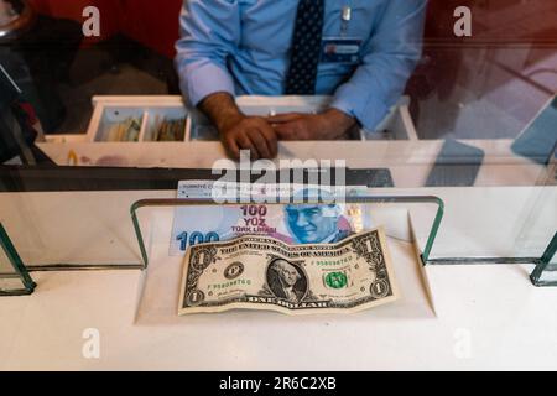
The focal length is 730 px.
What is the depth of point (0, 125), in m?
0.622
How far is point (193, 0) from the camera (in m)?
0.709
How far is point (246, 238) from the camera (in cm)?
54.5
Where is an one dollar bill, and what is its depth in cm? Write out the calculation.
Location: (287, 276)
Opposite edges: (183, 279), (391, 271)
Apparent size = sqrt((391 - 183)**2 + (279 - 271)**2) = 208 px
True size ~ 15.0 cm
Distance = focal length * true size / apparent size = 730 * 15.0 / 208 = 52.6 cm
